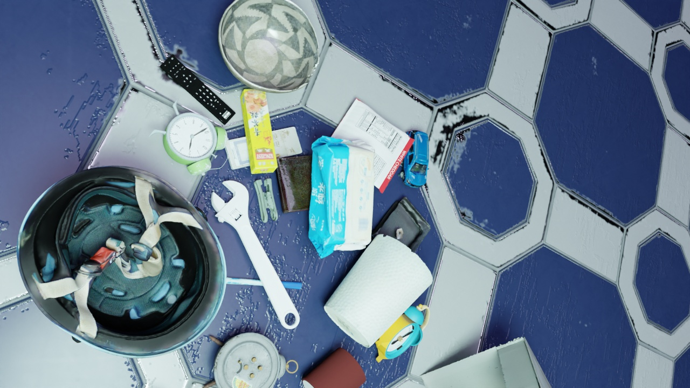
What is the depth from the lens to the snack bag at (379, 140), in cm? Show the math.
Edge pixels: (339, 123), (399, 166)
Real size across the line of sight ≈ 14.4 cm
Apparent size = sqrt((399 - 339)^2 + (166 - 123)^2) = 74 px
Focal length ≈ 490 px
Distance from the camera = focal length * real size / apparent size = 490 * 14.4 / 74 = 95.4 cm
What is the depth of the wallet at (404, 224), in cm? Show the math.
Edge pixels: (406, 197), (381, 234)
Real size across the line of sight ≈ 8.8 cm
Apparent size = sqrt((406 - 381)^2 + (234 - 197)^2) = 45 px
Distance from the camera = focal length * real size / apparent size = 490 * 8.8 / 45 = 95.8 cm
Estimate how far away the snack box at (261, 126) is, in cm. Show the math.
Edge pixels: (251, 88), (264, 173)
Real size across the line of sight ≈ 14.8 cm
Apparent size = sqrt((264 - 251)^2 + (173 - 88)^2) = 86 px
Distance from the camera = focal length * real size / apparent size = 490 * 14.8 / 86 = 84.3 cm
